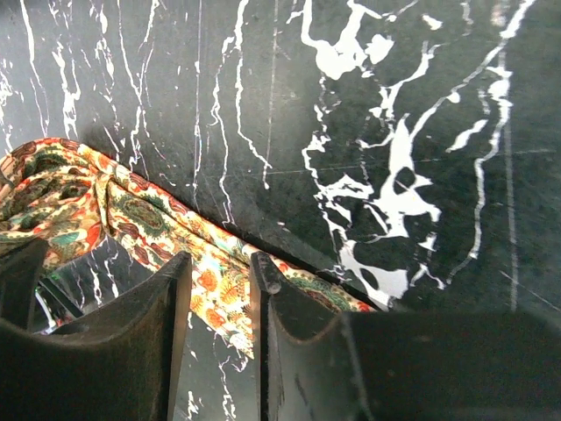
Give the along-axis distance from the fingertip plane to the patterned cloth at (58, 195). Round it.
Answer: about 8 centimetres
How far is the patterned cloth at (58, 195) displaced sideways from the gripper fingers? Round it.
Answer: left: 11 centimetres
